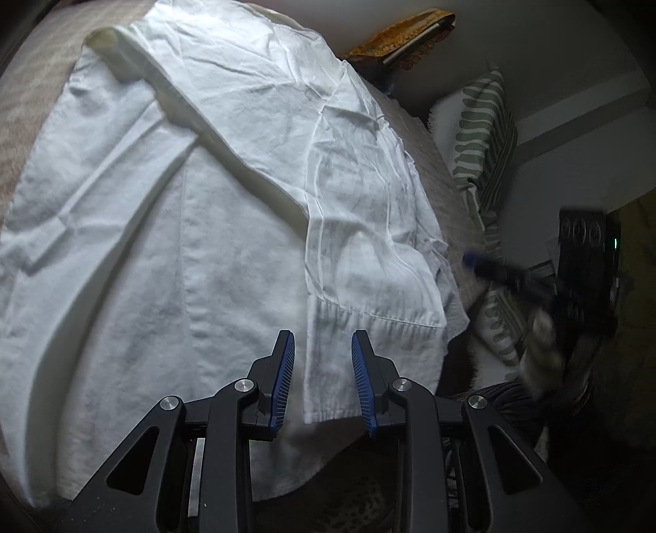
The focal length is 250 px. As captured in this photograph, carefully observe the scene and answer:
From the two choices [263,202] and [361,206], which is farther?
[361,206]

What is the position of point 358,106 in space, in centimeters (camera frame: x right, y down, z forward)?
(4.8, -23.3, 29.9)

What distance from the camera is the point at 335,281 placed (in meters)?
0.153

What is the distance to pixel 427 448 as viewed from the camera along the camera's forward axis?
1.97 inches

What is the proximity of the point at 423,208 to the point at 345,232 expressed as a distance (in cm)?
19.1

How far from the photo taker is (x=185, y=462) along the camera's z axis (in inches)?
2.05

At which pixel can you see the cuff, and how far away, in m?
[377, 316], 0.157 m

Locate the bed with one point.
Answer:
[25, 103]

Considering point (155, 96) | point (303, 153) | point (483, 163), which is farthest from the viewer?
point (483, 163)

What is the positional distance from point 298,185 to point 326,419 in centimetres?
14.7

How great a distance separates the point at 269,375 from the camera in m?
0.086

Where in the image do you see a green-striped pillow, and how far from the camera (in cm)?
[484,135], 59.7 cm

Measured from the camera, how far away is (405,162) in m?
0.315

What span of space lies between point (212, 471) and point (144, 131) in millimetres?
160

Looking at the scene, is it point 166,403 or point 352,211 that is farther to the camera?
point 352,211

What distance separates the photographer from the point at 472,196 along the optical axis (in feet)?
2.131

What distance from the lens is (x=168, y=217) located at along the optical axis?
104 millimetres

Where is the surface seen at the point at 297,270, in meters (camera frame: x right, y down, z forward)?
(-0.016, -0.001, 0.148)

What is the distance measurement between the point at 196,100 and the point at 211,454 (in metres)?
0.191

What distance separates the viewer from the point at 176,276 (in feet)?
0.330
